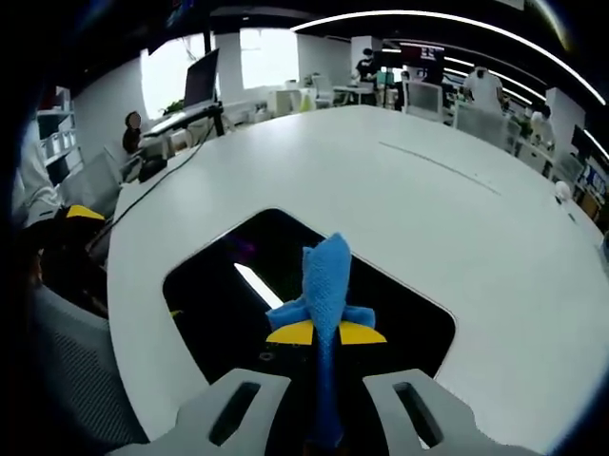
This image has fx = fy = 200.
Operator: If I'm looking through this camera, how far away is the surface at (x=321, y=357), in inches? Round it.
Robot: 3
Operator: How much distance separates the camera from the surface at (x=169, y=328), in inches? Round it.
Robot: 5
Operator: Compute the depth of the surface at (x=226, y=171) in camera coordinates. [inches] Round it.
Robot: 13
Operator: Measure the surface at (x=313, y=172) to the surface at (x=226, y=171), straight line. [inches] Round it.
Robot: 7
Operator: What's the straight distance from the surface at (x=361, y=329) over to the surface at (x=169, y=328), in inches? Round it.
Robot: 6
Operator: Which is closer to where the photo was taken from, the surface at (x=415, y=84) or the surface at (x=313, y=172)?
Robot: surface at (x=313, y=172)
Operator: Depth estimate for the surface at (x=361, y=329), please. [inches] Round it.
Robot: 4
Operator: how far away is the surface at (x=461, y=240) from the camera in this shot
[inches] Round it.
Robot: 7
